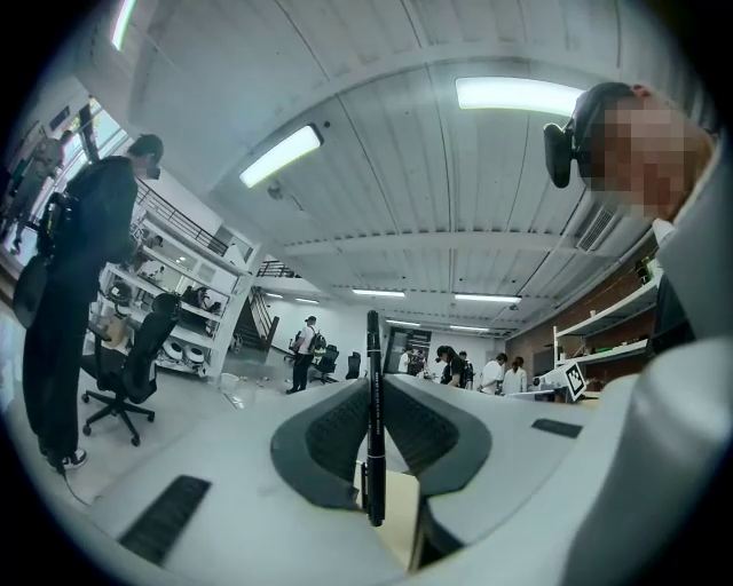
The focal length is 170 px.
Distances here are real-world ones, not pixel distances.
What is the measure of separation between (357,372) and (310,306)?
2.477 m

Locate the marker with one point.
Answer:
(373, 401)

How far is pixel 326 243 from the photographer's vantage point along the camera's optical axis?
2982mm

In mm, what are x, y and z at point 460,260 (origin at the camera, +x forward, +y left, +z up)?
(2613, -1499, 491)

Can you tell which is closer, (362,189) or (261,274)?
(362,189)

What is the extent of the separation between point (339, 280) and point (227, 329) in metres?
2.867

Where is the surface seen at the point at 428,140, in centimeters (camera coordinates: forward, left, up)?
(115.4, -50.9, 128.3)

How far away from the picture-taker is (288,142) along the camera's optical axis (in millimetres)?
1059

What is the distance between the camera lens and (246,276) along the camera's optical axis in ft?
8.696

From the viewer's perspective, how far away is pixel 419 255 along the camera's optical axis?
2787 millimetres

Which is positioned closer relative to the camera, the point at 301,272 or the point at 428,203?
the point at 428,203

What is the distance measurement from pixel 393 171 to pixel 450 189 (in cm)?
62.1

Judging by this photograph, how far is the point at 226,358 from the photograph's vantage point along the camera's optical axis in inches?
108.25

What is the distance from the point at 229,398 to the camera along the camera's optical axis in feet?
6.067

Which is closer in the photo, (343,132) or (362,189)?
(343,132)

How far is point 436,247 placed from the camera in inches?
88.35

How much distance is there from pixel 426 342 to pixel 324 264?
3.524 meters

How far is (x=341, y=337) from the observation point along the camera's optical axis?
189.31 inches
